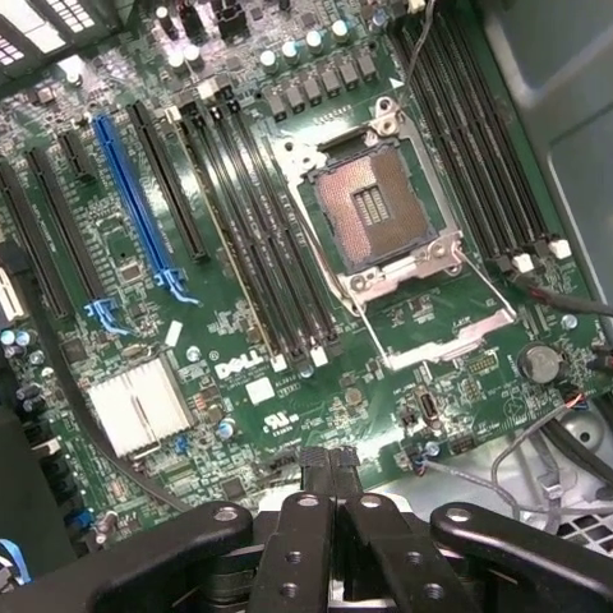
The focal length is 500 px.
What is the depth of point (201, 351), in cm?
27.8
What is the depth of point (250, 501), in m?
0.281
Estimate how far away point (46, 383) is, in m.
0.281
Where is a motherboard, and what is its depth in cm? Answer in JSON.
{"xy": [272, 204], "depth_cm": 27.0}
